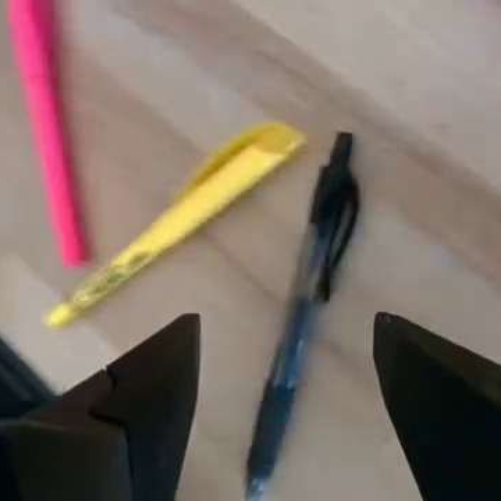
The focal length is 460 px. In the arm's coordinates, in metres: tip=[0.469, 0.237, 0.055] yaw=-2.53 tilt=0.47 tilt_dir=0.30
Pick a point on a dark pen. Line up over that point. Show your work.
Dark pen: at (308, 299)
Spot straight below the gripper: (333, 284)
Error right in the image ≈ -0.008 m
Error up in the image ≈ -0.006 m
Image right, in the arm's axes = (cos(yaw), sin(yaw)) = (cos(-2.53), sin(-2.53)) = (-0.819, -0.574)
Image up, in the arm's axes = (-sin(yaw), cos(yaw)) = (0.574, -0.819)
Move = error right × image right + error up × image up = -0.008 × (-0.819, -0.574) + (-0.006) × (0.574, -0.819) = (0.003, 0.010) m
New position = tip + move = (0.469, 0.237) + (0.003, 0.010) = (0.472, 0.247) m
Length of the move = √(0.003² + 0.010²) = 0.010 m
Lined up before moving (within 0.02 m)? 0.010 < 0.02, so yes
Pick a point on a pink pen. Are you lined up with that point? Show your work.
Pink pen: at (46, 125)
Spot straight below the gripper: (333, 284)
Error right in the image ≈ -0.111 m
Error up in the image ≈ 0.050 m
Image right, in the arm's axes = (cos(yaw), sin(yaw)) = (cos(-2.53), sin(-2.53)) = (-0.819, -0.574)
Image up, in the arm's axes = (-sin(yaw), cos(yaw)) = (0.574, -0.819)
Move = error right × image right + error up × image up = -0.111 × (-0.819, -0.574) + 0.050 × (0.574, -0.819) = (0.120, 0.023) m
New position = tip + move = (0.469, 0.237) + (0.120, 0.023) = (0.589, 0.260) m
Length of the move = √(0.120² + 0.023²) = 0.122 m
Lined up (within 0.02 m)? 0.122 ≥ 0.02, so no
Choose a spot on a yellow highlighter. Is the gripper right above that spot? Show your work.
Yellow highlighter: at (178, 223)
Spot straight below the gripper: (333, 284)
Error right in the image ≈ -0.053 m
Error up in the image ≈ 0.017 m
Image right, in the arm's axes = (cos(yaw), sin(yaw)) = (cos(-2.53), sin(-2.53)) = (-0.819, -0.574)
Image up, in the arm's axes = (-sin(yaw), cos(yaw)) = (0.574, -0.819)
Move = error right × image right + error up × image up = -0.053 × (-0.819, -0.574) + 0.017 × (0.574, -0.819) = (0.053, 0.016) m
New position = tip + move = (0.469, 0.237) + (0.053, 0.016) = (0.522, 0.253) m
Length of the move = √(0.053² + 0.016²) = 0.055 m
Lined up (within 0.02 m)? 0.055 ≥ 0.02, so no
